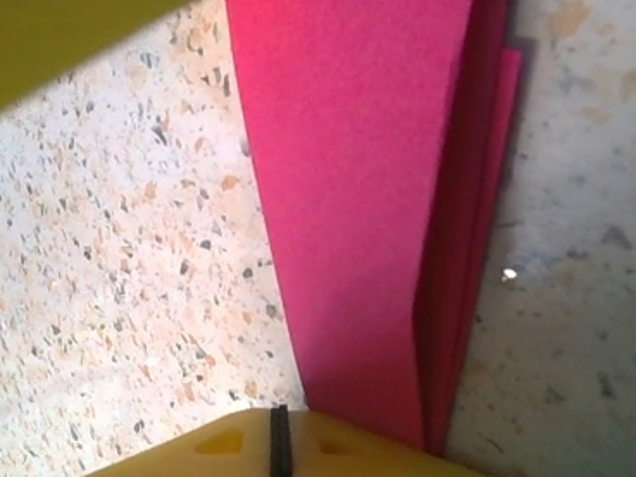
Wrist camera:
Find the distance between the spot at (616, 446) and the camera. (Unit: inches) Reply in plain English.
Around 2.6 inches.
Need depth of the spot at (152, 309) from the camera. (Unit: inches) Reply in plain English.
4.8 inches.
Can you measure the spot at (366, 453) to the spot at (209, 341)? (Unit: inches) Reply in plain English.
Looks like 1.6 inches.
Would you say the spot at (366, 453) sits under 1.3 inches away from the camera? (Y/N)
N
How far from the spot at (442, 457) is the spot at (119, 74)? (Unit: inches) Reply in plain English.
That's roughly 3.1 inches.
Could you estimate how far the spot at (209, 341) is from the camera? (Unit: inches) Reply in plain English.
It's 4.3 inches away.
